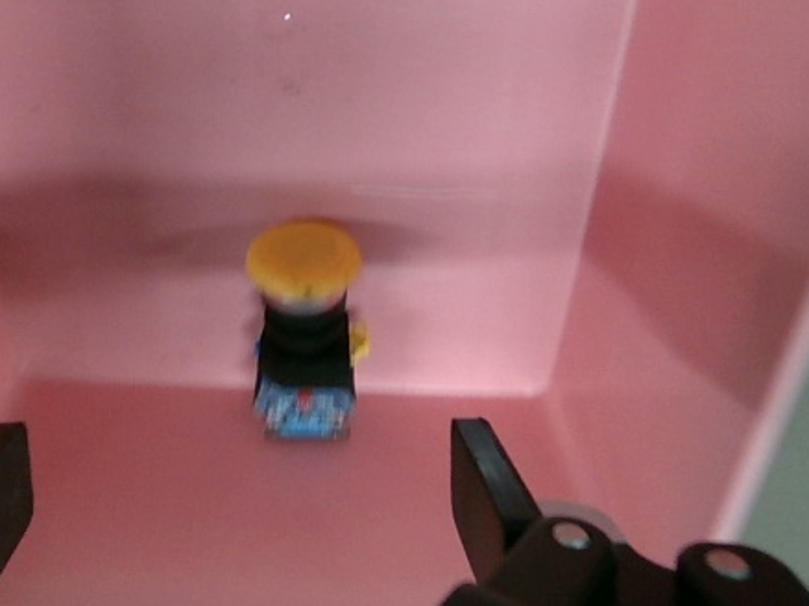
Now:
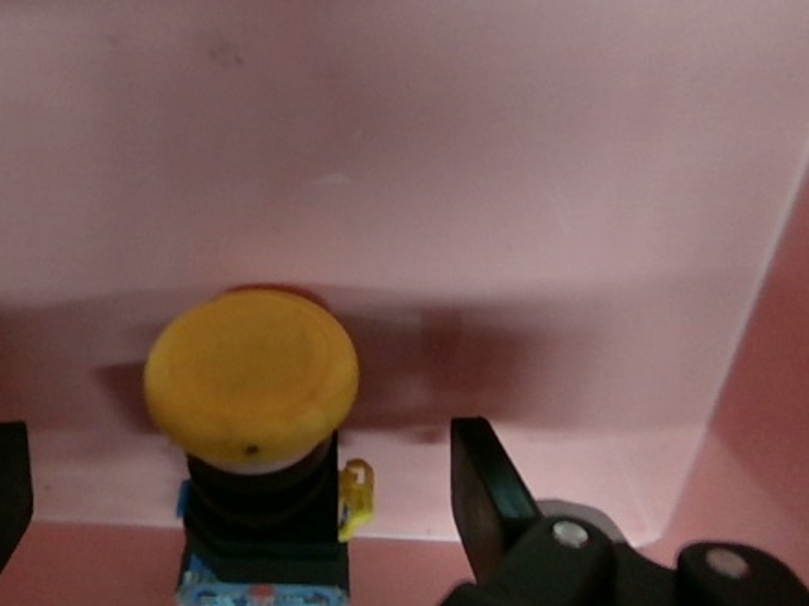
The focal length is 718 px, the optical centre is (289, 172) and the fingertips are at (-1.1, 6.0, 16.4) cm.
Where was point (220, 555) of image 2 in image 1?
[282, 369]
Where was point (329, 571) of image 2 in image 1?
[344, 381]
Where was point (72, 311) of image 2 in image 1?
[195, 236]
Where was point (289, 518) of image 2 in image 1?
[322, 349]
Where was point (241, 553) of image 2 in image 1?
[294, 367]
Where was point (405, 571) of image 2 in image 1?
[387, 410]
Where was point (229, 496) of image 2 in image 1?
[290, 330]
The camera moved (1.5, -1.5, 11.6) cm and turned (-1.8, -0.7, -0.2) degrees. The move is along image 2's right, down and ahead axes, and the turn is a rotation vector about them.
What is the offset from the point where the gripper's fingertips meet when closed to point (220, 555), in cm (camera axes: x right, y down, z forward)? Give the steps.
In image 1: (282, 369)
Lens distortion: small
Corrected for the turn = (282, 369) rotated by (1.8, 0.7, 0.2) degrees = (290, 345)
Shift in y = 345 - 555 = -210 px
Pixels from centre = 345 - 172 = 173 px
Depth = (focal length · move down - pixels from centre · move ahead) / shift = (718 · (-1.5) - 173 · 11.6) / (-210) = (-1077 - 2006.8) / (-210) = -3083.8 / (-210) = 14.7 cm
Right of the camera = (x - centre x) · depth / focal length = (220 - 289) · 14.7 / 718 = -1.4 cm
Down from the camera = (y - centre y) · depth / focal length = (555 - 172) · 14.7 / 718 = 7.8 cm
From the fingertips = (right, down, depth) - fingertips = (-1.4, 7.8, 14.7) - (-1.1, 6.0, 16.4) = (-0.3, 1.8, -1.7) cm
Between the fingers? maybe
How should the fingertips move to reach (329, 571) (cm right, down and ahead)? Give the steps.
In image 1: (344, 381)
Lens distortion: small
Corrected for the turn = (344, 381) rotated by (1.8, 0.7, 0.2) degrees = (352, 357)
Shift in y = 357 - 571 = -214 px
Pixels from centre = 357 - 172 = 185 px
Depth = (focal length · move down - pixels from centre · move ahead) / shift = (718 · (-1.5) - 185 · 11.6) / (-214) = (-1077 - 2146) / (-214) = -3223 / (-214) = 15.1 cm
Right of the camera = (x - centre x) · depth / focal length = (329 - 289) · 15.1 / 718 = 0.8 cm
Down from the camera = (y - centre y) · depth / focal length = (571 - 172) · 15.1 / 718 = 8.4 cm
From the fingertips = (right, down, depth) - fingertips = (0.8, 8.4, 15.1) - (-1.1, 6.0, 16.4) = (1.9, 2.4, -1.3) cm
Between the fingers? no
